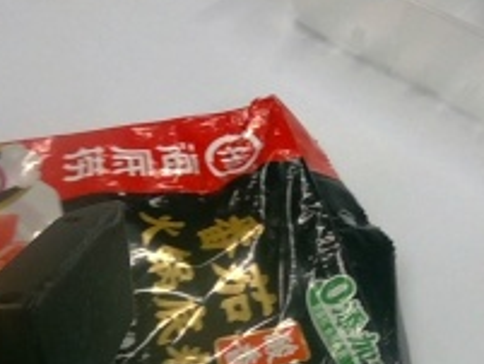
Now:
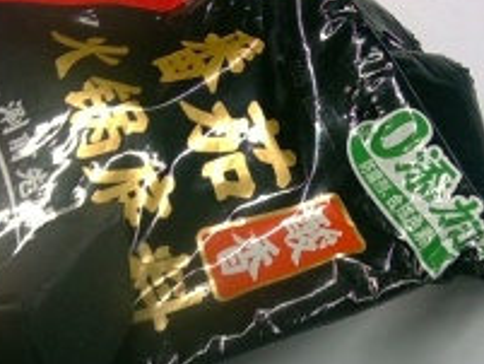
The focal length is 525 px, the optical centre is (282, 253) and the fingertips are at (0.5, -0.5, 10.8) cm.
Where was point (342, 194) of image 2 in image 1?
[301, 323]
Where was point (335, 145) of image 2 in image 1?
[300, 291]
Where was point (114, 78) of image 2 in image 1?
[175, 245]
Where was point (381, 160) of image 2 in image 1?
[325, 305]
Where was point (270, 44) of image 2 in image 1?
[267, 227]
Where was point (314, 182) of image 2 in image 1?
[285, 313]
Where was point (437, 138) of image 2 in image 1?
[358, 294]
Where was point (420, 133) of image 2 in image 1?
[348, 291]
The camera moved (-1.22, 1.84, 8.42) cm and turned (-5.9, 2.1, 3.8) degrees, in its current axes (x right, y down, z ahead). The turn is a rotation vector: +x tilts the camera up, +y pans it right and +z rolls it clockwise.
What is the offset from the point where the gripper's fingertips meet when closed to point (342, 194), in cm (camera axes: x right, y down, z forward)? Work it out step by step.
In image 1: (301, 323)
Lens distortion: small
Corrected for the turn = (301, 323) rotated by (5.9, -2.1, -3.8) degrees = (284, 268)
Parallax in y = 268 - 194 = 74 px
Pixels from centre = 268 - 253 = 15 px
Depth = (focal length × move down - pixels from centre × move ahead) / parallax = (525 × 1.84 - 15 × 8.42) / 74 = (966 - 126.3) / 74 = 839.7 / 74 = 11.3 cm
Right of the camera = (x - centre x) × depth / focal length = (342 - 282) × 11.3 / 525 = 1.3 cm
Down from the camera = (y - centre y) × depth / focal length = (194 - 253) × 11.3 / 525 = -1.3 cm
From the fingertips = (right, down, depth) - fingertips = (1.3, -1.3, 11.3) - (0.5, -0.5, 10.8) = (0.8, -0.8, 0.5) cm
Would the fingertips close on that exact spot? maybe
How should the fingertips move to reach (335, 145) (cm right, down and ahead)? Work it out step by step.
In image 1: (300, 291)
Lens distortion: small
Corrected for the turn = (300, 291) rotated by (5.9, -2.1, -3.8) degrees = (281, 236)
Parallax in y = 236 - 145 = 91 px
Pixels from centre = 236 - 253 = -17 px
Depth = (focal length × move down - pixels from centre × move ahead) / parallax = (525 × 1.84 - (-17) × 8.42) / 91 = (966 - (-143.14)) / 91 = 1109.14 / 91 = 12.2 cm
Right of the camera = (x - centre x) × depth / focal length = (335 - 282) × 12.2 / 525 = 1.2 cm
Down from the camera = (y - centre y) × depth / focal length = (145 - 253) × 12.2 / 525 = -2.5 cm
From the fingertips = (right, down, depth) - fingertips = (1.2, -2.5, 12.2) - (0.5, -0.5, 10.8) = (0.7, -2.0, 1.4) cm
Would the fingertips close on that exact spot? no
